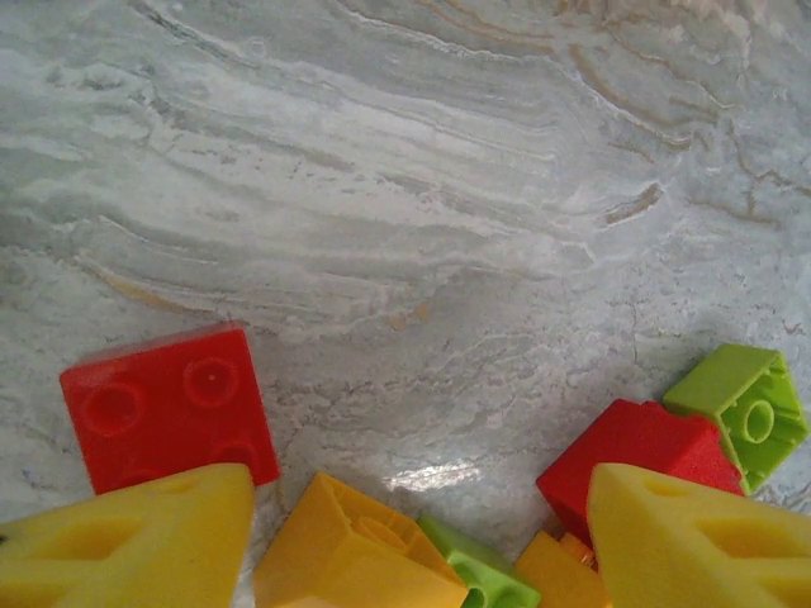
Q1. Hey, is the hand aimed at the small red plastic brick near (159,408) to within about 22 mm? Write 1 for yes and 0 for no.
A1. 0

